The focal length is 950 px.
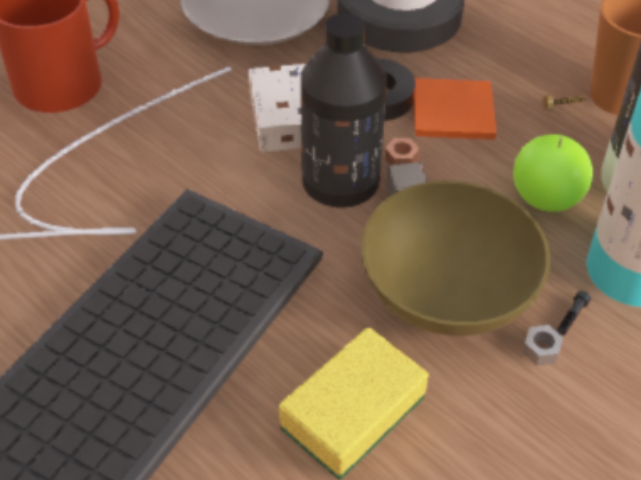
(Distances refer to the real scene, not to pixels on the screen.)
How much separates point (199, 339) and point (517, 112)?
382 mm

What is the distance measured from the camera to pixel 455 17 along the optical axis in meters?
0.93

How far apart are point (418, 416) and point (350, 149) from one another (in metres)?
0.22

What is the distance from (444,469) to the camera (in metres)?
0.64

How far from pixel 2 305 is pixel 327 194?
262 millimetres

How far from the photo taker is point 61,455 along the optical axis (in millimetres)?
637

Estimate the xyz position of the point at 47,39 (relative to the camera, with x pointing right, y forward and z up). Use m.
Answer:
(-0.228, 0.816, 0.169)

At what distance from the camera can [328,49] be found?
70.8cm

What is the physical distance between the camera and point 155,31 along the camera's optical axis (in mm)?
956

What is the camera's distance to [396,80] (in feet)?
2.89

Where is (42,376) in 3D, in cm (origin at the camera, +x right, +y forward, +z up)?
(-18.9, 67.6, -9.3)

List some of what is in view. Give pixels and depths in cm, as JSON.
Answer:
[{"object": "nut", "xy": [401, 147], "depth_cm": 83.8}, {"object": "keyboard", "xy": [69, 433], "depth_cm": 64.4}, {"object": "mug", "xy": [49, 51], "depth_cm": 82.5}]

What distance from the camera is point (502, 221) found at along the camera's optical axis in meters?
0.75

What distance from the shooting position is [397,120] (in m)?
0.87
